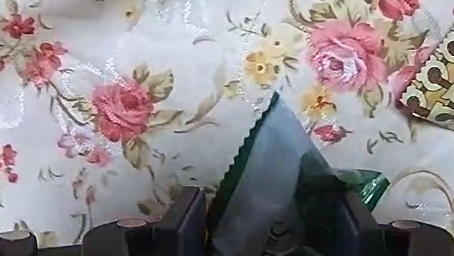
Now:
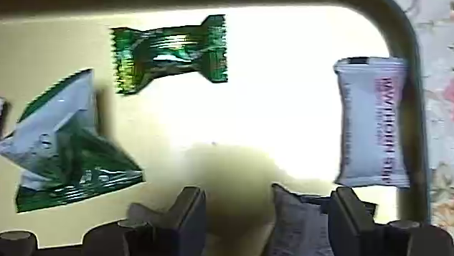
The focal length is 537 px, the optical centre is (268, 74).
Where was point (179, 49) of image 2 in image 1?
out of view
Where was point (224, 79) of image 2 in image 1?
out of view
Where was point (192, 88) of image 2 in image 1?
out of view
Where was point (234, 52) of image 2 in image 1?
out of view
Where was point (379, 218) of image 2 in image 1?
out of view
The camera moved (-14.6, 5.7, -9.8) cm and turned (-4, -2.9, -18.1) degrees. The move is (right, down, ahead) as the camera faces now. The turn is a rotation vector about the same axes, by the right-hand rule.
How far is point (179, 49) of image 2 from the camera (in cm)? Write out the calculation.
Match in image 1: out of view, so can't triangulate
Estimated depth ≈ 26.3 cm
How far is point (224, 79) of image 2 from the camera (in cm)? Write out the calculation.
Match in image 1: out of view, so can't triangulate
Estimated depth ≈ 26.7 cm
